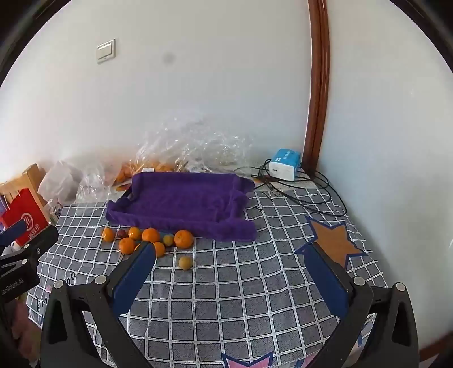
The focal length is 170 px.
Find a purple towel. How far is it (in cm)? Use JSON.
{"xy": [206, 205], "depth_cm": 45.9}
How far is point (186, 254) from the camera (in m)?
0.341
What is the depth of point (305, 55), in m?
0.467
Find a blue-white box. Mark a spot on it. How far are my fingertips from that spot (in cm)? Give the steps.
Where the fingertips would meet: at (231, 240), depth: about 12.9 cm
Blue-white box: at (283, 165), depth: about 54.4 cm
Ahead = object depth - fingertip depth = 54.4 - 12.9 = 41.5 cm
Right of the fingertips: about 17.4 cm
Down from the fingertips: about -12.5 cm
Distance = sqrt(ahead^2 + right^2 + down^2) = sqrt(41.5^2 + 17.4^2 + (-12.5)^2) = 46.7 cm
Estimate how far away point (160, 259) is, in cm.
32.7
